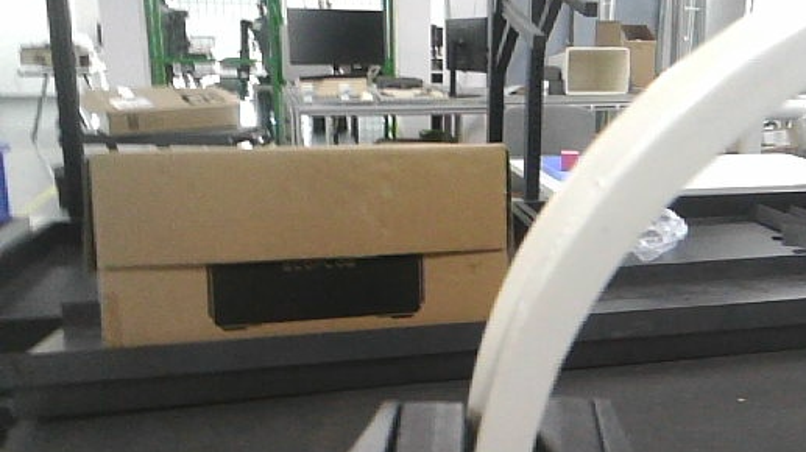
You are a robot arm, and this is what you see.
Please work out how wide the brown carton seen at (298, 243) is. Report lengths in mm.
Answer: 218 millimetres.
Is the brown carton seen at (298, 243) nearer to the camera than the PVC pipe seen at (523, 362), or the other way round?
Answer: The PVC pipe.
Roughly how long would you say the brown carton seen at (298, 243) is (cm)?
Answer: 46 centimetres.
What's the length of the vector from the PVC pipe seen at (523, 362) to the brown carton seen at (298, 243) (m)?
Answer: 0.84 metres.
